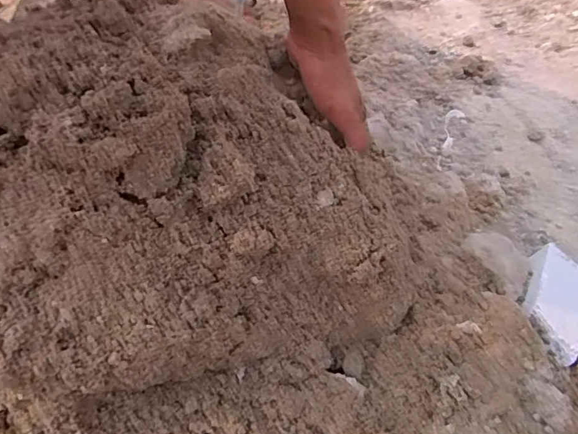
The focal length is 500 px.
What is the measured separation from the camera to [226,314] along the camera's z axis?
37.4 centimetres

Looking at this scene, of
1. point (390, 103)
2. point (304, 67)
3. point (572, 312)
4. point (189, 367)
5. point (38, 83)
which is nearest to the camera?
point (38, 83)

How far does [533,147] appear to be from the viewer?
2.334 ft

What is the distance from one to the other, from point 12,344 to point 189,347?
0.112 m

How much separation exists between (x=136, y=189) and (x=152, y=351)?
0.374 ft

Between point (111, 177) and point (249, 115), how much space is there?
11.2 cm

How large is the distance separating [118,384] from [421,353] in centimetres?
24.6

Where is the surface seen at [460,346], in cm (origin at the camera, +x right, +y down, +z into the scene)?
(14.9, 11.3, 43.1)

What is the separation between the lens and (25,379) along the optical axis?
1.115 feet

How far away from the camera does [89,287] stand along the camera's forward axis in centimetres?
34.7

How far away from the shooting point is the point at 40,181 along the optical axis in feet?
1.117

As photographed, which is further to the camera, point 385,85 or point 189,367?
point 385,85

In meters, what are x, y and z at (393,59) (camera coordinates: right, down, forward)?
(0.152, -0.229, 0.717)

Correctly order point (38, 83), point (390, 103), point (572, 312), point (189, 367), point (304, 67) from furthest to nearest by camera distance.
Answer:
point (390, 103), point (572, 312), point (304, 67), point (189, 367), point (38, 83)

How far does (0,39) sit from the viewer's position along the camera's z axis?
0.373 meters

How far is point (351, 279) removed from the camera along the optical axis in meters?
0.400

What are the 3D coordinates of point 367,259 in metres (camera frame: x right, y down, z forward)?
(0.063, 0.034, 0.398)

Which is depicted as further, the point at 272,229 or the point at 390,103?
the point at 390,103

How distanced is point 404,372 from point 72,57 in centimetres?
36.0

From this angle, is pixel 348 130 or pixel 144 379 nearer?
pixel 144 379

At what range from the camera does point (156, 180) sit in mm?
352

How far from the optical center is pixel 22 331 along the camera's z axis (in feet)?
1.096

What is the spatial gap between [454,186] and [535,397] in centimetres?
25.8
